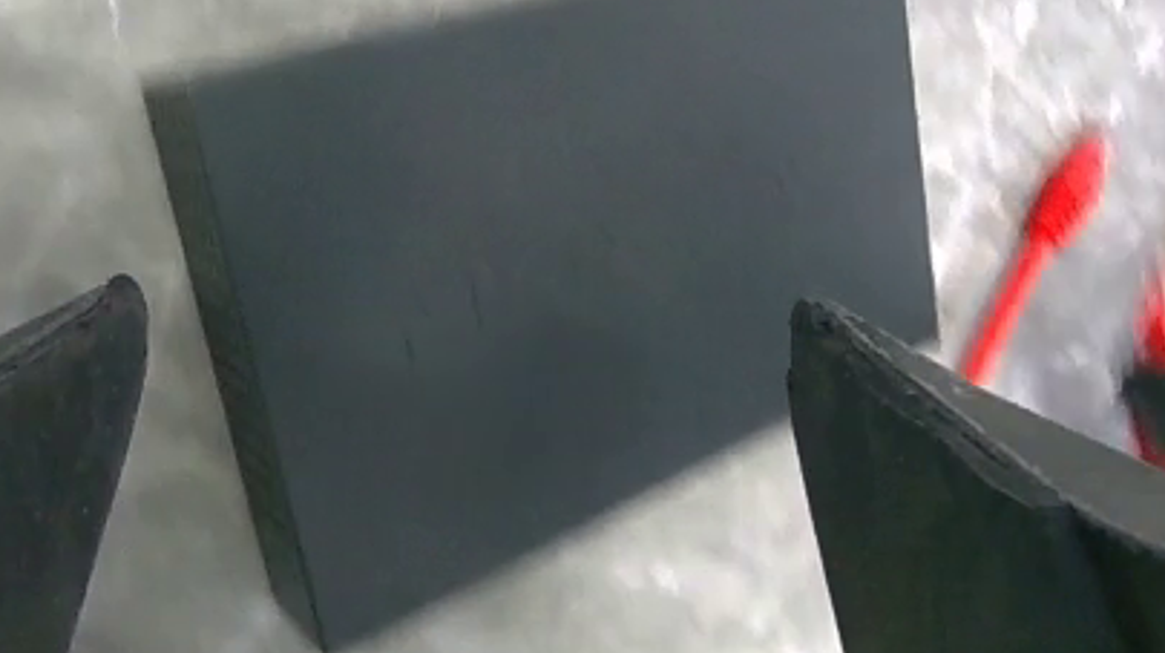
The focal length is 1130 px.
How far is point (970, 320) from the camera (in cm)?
31.0
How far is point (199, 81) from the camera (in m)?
0.17
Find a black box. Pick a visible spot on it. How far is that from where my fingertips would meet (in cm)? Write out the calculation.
Where the fingertips would meet: pixel (463, 319), depth ≈ 14.9 cm
Black box: pixel (501, 248), depth ≈ 19.6 cm
Forward = object depth − fingertip depth = 19.6 − 14.9 = 4.7 cm
Right of the fingertips ≈ 0.5 cm
Down from the fingertips ≈ -0.7 cm
Distance = √(forward² + right² + down²) = √(4.7² + 0.5² + (-0.7)²) = 4.8 cm
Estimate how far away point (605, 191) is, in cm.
20.7
